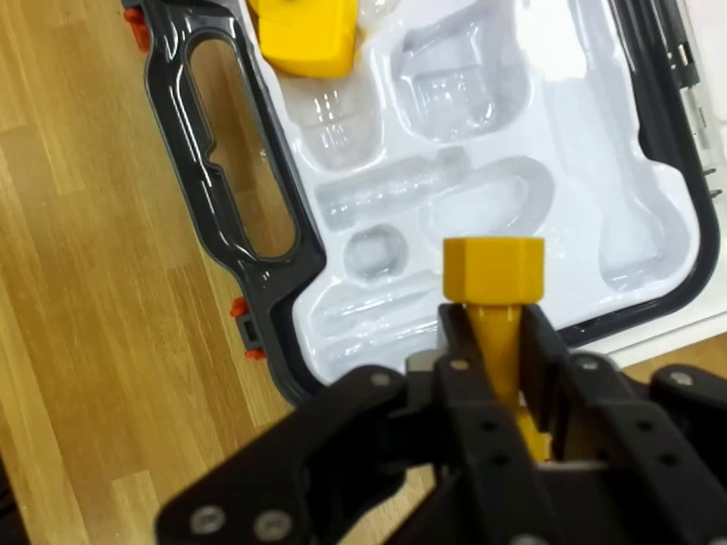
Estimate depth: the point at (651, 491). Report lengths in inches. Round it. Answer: ~3 in
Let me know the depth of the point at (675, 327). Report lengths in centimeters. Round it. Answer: ~31 cm
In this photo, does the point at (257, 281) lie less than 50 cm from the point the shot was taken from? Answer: Yes
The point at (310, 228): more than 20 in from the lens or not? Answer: No
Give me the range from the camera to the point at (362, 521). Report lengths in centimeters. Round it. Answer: ~43 cm
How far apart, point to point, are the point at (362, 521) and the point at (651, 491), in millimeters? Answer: ~387 mm
